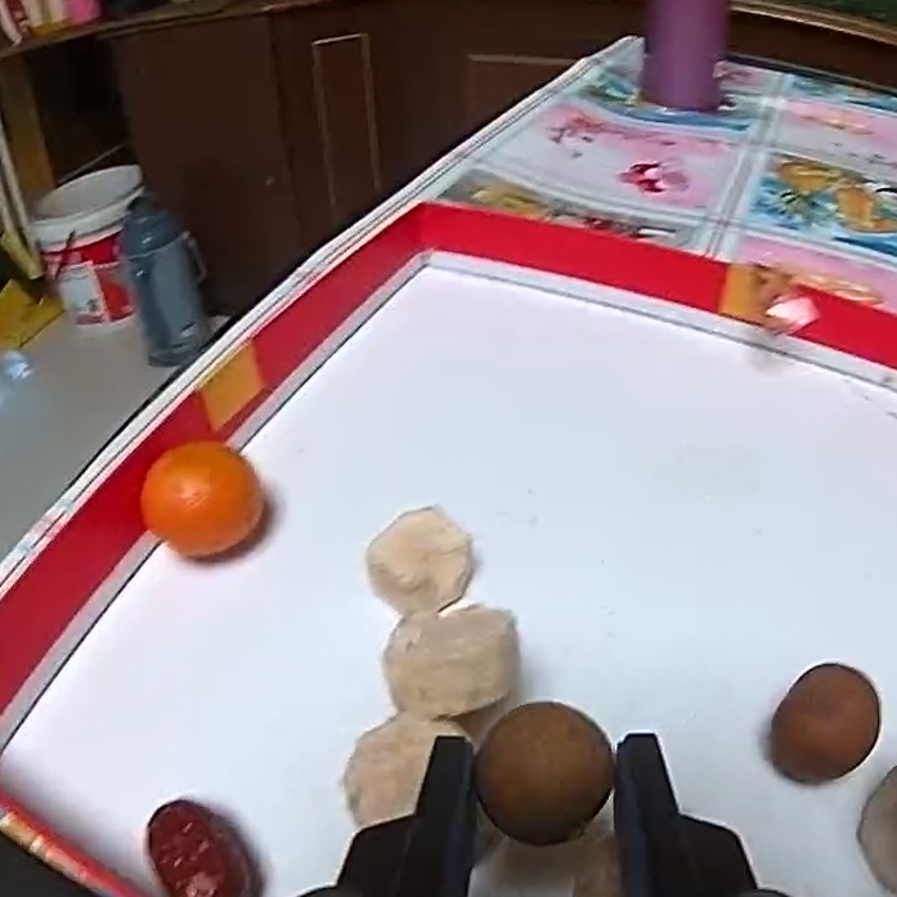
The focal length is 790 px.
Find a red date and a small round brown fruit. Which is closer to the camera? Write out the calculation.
Red date: pixel (200, 856), depth ≈ 13.6 cm
Small round brown fruit: pixel (543, 763), depth ≈ 10.8 cm
Compare the depths: 10.8 < 13.6
Answer: small round brown fruit
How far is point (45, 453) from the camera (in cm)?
137.4
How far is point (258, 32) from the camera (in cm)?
111.9
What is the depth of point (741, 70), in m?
0.591
